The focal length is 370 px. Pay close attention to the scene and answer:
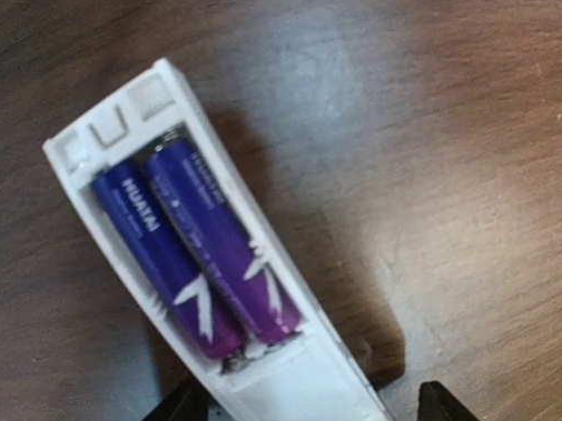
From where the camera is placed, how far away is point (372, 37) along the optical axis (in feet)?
0.270

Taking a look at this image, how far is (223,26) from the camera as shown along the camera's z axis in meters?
0.080

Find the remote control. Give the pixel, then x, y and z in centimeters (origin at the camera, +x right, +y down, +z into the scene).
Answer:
(315, 397), at (0.7, 4.1, 7.5)

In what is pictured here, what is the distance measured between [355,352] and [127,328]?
0.206 ft

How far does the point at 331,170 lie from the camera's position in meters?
0.088

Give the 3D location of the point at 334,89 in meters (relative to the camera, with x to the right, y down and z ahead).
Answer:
(0.012, -0.029, 0.084)

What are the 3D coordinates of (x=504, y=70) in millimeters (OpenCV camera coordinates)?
(61, -39, 86)

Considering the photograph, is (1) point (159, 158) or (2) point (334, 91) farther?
(2) point (334, 91)

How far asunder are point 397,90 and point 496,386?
0.343 ft

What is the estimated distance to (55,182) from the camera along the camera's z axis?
84 millimetres

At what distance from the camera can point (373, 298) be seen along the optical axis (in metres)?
0.095

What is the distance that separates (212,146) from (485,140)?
0.235ft

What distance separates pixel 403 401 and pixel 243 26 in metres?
0.116

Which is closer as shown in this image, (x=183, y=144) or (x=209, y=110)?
(x=183, y=144)

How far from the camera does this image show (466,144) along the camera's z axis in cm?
8.9

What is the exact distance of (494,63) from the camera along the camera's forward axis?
3.36 inches

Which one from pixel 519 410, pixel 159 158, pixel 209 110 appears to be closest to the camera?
pixel 159 158

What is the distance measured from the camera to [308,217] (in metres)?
0.090
